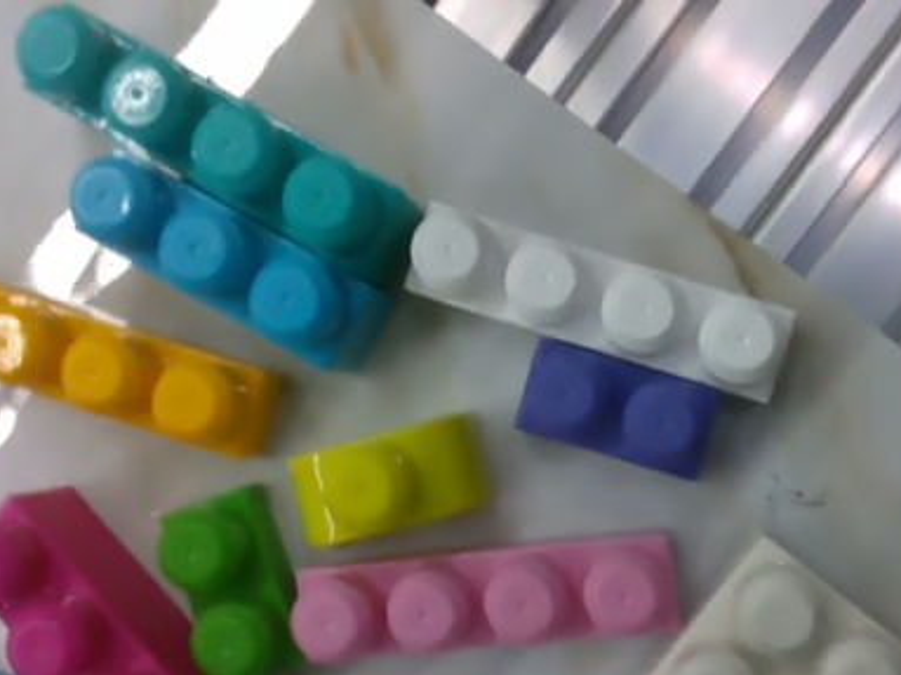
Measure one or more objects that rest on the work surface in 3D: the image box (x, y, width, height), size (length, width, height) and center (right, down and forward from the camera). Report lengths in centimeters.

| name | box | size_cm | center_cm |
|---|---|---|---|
| blue toy brick | [71, 158, 322, 211] | [9.5, 2.9, 5.7] | [-6.7, -2.3, 35.6] |
| magenta toy brick | [292, 534, 388, 129] | [12.0, 3.1, 4.1] | [1.3, 8.5, 34.6] |
| blue toy brick | [515, 339, 205, 141] | [5.9, 3.0, 4.0] | [5.5, 2.3, 34.3] |
| white toy brick | [405, 202, 390, 200] | [11.9, 3.0, 3.9] | [4.8, -1.1, 34.6] |
| yellow toy brick | [289, 414, 203, 134] | [6.0, 3.0, 5.6] | [-1.9, 4.7, 34.5] |

